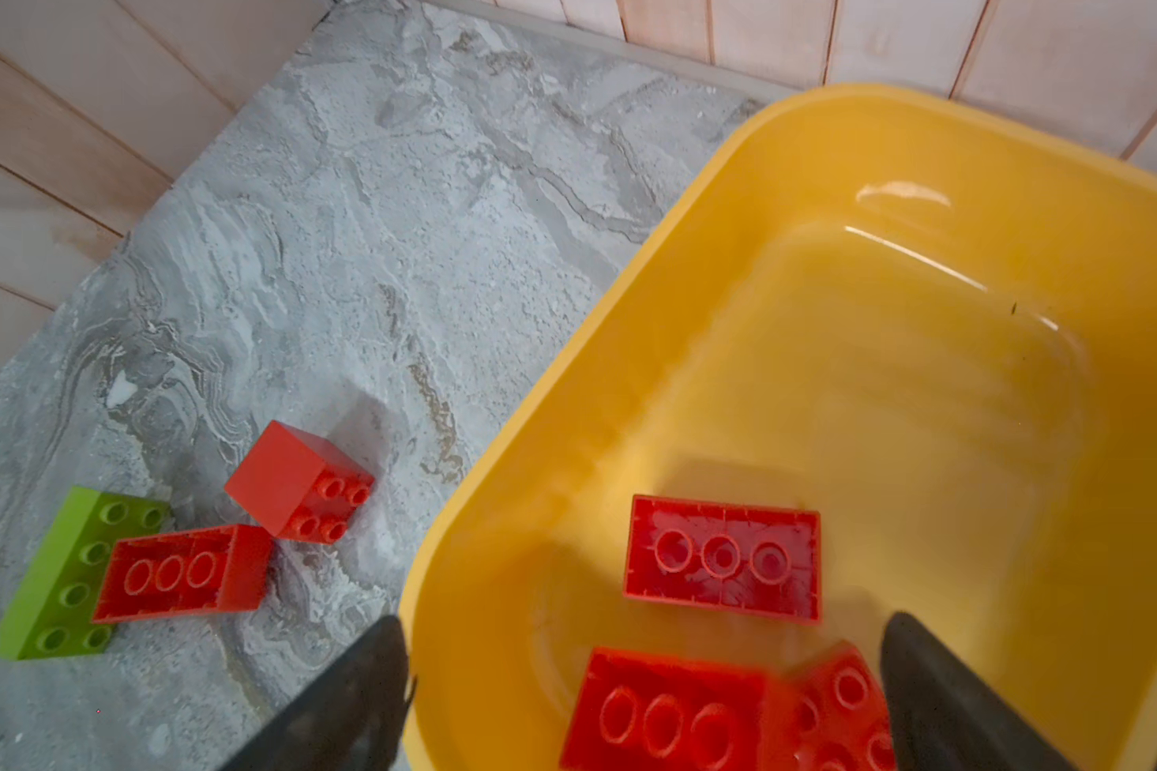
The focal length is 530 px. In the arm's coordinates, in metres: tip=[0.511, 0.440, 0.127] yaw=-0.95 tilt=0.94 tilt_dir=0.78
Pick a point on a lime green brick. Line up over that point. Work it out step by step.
Lime green brick: at (43, 629)
Spot straight below the gripper: (713, 636)
Offset right in the image ≈ -0.273 m
Offset up in the image ≈ 0.000 m
Image right, in the arm's axes = (cos(yaw), sin(yaw)) = (cos(-0.95), sin(-0.95)) = (0.582, -0.813)
Image up, in the arm's axes = (-sin(yaw), cos(yaw)) = (0.813, 0.582)
Move = offset right * image right + offset up * image up = -0.273 * (0.582, -0.813) + 0.000 * (0.813, 0.582) = (-0.159, 0.222) m
Goal = tip + move = (0.511, 0.440) + (-0.159, 0.222) = (0.352, 0.662) m
Distance to move = sqrt((-0.159)^2 + 0.222^2) = 0.273 m
Lined up already (within 0.02 m)? 0.273 >= 0.02, so no
